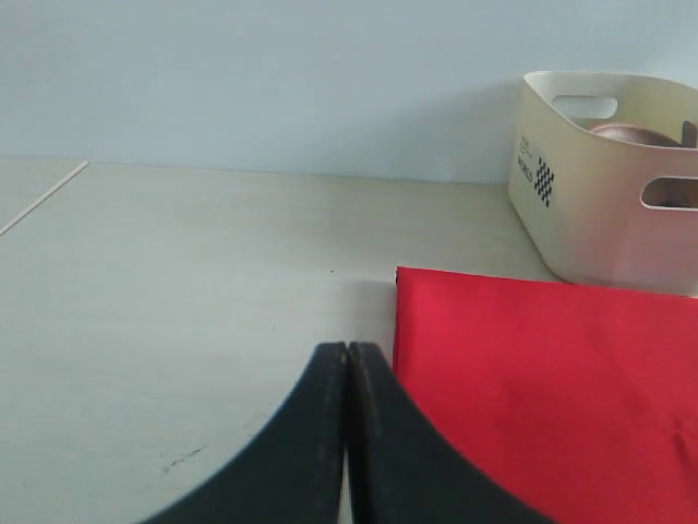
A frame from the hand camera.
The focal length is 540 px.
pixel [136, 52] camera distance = 63.3 cm
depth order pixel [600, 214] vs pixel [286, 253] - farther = pixel [286, 253]
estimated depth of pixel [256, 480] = 6.6 cm
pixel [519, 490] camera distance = 30.6 cm
